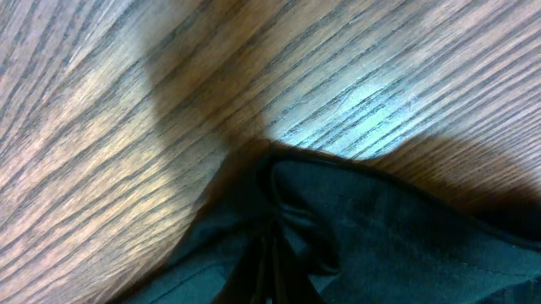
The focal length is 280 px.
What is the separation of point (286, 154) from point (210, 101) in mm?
34

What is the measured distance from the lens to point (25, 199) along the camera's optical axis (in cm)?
11.4

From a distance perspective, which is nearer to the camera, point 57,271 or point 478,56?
point 478,56

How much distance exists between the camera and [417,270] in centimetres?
11.3

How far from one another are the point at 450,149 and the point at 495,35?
4.1cm

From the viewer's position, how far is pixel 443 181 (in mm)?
113

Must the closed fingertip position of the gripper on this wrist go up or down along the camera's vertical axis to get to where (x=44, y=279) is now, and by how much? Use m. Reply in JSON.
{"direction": "down", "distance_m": 0.035}

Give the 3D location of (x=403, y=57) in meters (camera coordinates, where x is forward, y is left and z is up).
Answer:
(0.084, -0.042, 0.029)

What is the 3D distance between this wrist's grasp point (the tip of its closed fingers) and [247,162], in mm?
33

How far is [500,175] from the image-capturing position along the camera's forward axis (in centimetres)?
11.2

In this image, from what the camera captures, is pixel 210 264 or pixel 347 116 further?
pixel 210 264

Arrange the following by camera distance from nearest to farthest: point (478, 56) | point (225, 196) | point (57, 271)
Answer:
point (478, 56) < point (225, 196) < point (57, 271)

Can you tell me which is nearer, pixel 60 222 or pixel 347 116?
pixel 347 116

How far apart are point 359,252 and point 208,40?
4.15 inches

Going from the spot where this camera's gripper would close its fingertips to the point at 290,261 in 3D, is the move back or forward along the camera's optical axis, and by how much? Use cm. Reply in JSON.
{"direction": "back", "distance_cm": 2.3}

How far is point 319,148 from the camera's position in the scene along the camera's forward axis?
0.337 feet

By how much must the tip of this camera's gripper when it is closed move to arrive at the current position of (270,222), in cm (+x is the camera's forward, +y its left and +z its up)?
(2.2, -0.1, 0.4)

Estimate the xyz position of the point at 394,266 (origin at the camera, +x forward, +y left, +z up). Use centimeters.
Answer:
(11.8, -5.4, -5.0)

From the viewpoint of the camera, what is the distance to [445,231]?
10.4cm

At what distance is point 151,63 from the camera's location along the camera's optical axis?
0.275 feet

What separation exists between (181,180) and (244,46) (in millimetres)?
58

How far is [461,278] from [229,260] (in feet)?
0.316

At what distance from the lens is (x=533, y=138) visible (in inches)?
4.02

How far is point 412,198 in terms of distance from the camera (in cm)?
10.7

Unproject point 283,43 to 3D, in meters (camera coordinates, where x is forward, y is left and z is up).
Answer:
(0.082, -0.005, 0.032)

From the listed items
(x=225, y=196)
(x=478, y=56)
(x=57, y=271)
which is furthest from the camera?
(x=57, y=271)

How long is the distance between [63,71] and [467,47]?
0.125 meters
